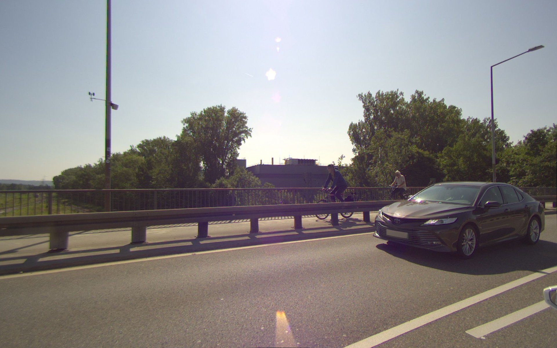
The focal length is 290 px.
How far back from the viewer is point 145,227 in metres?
5.75

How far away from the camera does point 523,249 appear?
249 inches

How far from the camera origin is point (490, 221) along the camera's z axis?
617 centimetres

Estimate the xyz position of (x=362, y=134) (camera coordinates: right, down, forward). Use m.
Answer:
(22.00, -10.69, 76.69)

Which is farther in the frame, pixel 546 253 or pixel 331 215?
pixel 331 215

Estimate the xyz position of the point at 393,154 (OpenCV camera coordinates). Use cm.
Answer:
(1843, -344, 4669)

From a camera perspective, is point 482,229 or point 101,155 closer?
point 482,229

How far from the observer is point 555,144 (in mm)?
31871

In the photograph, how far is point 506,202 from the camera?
621 centimetres

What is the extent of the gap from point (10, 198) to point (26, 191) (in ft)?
1.24

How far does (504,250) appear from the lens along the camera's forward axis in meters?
6.23

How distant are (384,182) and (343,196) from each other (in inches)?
1646

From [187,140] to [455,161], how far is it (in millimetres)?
63719

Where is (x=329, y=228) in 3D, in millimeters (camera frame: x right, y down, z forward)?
(1390, 1423, 8136)

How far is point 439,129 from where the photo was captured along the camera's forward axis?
68271 millimetres

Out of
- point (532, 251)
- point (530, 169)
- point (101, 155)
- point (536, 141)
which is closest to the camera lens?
point (532, 251)

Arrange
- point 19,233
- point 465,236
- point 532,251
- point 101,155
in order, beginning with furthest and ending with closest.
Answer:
point 101,155, point 532,251, point 465,236, point 19,233

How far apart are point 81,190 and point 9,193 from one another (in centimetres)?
141

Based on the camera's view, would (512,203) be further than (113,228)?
Yes

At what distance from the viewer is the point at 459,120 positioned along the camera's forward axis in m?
69.8

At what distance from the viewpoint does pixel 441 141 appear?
6158 centimetres

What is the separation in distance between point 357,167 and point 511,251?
45.4 metres

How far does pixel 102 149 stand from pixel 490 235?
9.92 m
